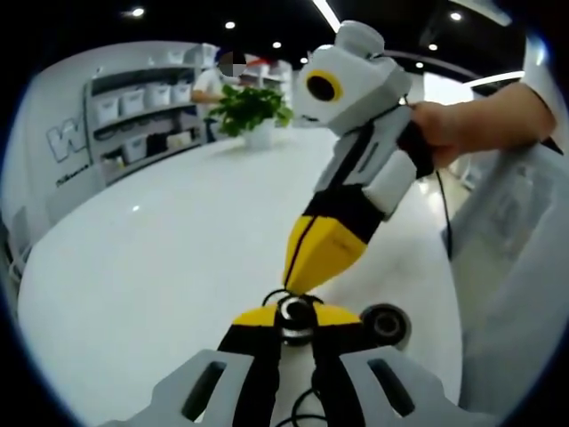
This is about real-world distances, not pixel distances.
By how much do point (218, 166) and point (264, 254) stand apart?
1.480 feet

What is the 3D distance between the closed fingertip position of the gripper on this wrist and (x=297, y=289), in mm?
27

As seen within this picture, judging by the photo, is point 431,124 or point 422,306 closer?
point 431,124

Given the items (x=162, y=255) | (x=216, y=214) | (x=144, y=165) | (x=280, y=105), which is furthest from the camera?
(x=144, y=165)

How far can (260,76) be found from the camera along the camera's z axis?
2676 millimetres

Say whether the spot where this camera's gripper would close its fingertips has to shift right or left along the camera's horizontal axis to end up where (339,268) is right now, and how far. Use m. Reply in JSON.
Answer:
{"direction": "right", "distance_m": 0.021}

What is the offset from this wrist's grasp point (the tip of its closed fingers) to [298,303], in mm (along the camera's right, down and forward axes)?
(2, 1, 7)

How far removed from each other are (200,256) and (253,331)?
0.506ft

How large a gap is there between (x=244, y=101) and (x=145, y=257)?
2.136 feet

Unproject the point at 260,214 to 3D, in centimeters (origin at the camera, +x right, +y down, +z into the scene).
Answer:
(-4.4, -0.5, 27.5)

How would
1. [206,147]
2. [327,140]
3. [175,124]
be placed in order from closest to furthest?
[327,140], [206,147], [175,124]

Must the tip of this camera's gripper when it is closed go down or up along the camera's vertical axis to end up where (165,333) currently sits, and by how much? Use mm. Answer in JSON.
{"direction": "down", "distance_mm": 39}

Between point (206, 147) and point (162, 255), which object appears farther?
point (206, 147)

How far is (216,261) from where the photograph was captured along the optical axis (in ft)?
0.628

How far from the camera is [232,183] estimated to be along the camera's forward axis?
398mm

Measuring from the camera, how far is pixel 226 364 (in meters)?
0.049

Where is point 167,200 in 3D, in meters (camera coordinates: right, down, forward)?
(-0.268, -0.038, 0.349)

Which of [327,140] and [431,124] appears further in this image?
[327,140]

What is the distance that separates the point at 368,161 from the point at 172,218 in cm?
30.8

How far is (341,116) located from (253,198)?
229 millimetres

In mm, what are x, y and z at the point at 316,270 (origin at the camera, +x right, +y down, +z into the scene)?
(13, 27, 93)

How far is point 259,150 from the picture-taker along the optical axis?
716 mm

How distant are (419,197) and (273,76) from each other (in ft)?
13.332

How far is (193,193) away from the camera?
37.2cm

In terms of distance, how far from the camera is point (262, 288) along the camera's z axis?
161 millimetres

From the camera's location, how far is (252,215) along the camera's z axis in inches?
10.80

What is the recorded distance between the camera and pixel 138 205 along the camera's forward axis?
34.8cm
